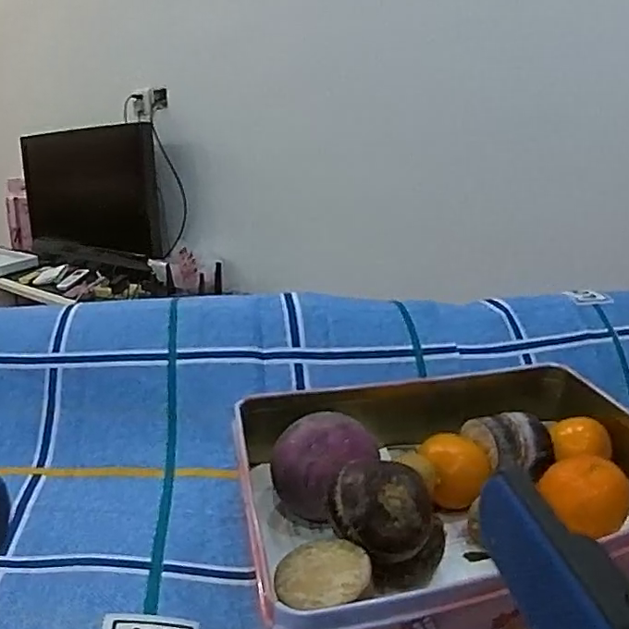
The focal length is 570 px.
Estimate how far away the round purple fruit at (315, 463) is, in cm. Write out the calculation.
Real size ≈ 5.4 cm
Opposite edges: (280, 508), (352, 418)
Size in the image = √((352 − 280)² + (508 − 418)²) = 115 px
Distance from the camera = focal length × real size ÷ size in the image = 570 × 5.4 ÷ 115 = 26.8 cm
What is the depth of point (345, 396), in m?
0.298
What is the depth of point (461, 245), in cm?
128.6
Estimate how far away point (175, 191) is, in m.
1.840
